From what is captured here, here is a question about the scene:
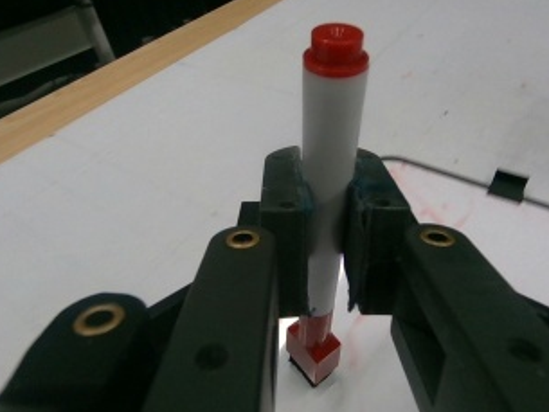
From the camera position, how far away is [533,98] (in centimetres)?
25.4

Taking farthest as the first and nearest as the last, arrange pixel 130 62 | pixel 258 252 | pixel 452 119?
pixel 130 62 → pixel 452 119 → pixel 258 252

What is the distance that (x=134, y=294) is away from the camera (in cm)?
17.9

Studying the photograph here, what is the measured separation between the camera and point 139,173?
240mm

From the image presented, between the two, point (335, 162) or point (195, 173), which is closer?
point (335, 162)

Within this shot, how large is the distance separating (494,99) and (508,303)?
24.7cm

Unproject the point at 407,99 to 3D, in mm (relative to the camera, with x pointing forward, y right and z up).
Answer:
(267, 93, 74)

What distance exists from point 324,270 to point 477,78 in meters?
0.250

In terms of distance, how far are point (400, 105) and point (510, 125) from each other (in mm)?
70

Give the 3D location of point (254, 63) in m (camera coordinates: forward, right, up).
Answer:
(0.329, -0.016, 0.119)

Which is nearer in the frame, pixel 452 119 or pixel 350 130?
pixel 350 130

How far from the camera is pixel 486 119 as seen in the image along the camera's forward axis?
24.3 cm

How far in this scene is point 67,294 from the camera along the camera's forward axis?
18.3cm

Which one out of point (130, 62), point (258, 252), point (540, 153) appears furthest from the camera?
point (130, 62)

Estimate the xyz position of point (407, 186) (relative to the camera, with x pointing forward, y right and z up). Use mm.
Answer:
(203, 71, 10)

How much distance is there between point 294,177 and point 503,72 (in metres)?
0.266

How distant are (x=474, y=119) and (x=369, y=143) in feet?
0.237

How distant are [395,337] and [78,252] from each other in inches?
6.64

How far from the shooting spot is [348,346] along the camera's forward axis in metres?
0.146

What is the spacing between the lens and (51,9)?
1.386 meters

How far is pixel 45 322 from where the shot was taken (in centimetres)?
17.3

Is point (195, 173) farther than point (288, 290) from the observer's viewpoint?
Yes

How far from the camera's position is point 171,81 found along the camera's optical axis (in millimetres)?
320
